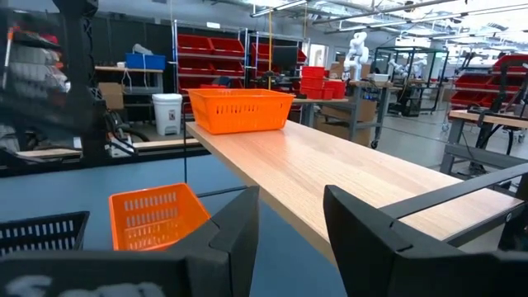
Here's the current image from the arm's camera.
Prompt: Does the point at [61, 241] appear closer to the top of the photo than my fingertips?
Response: no

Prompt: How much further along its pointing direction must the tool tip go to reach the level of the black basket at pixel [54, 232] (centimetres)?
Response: around 17.7 cm

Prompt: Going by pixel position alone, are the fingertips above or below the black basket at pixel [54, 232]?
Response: above

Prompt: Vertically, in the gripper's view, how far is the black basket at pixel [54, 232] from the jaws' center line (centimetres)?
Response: 15.8 cm down

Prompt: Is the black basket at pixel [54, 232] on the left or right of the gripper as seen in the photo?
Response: left

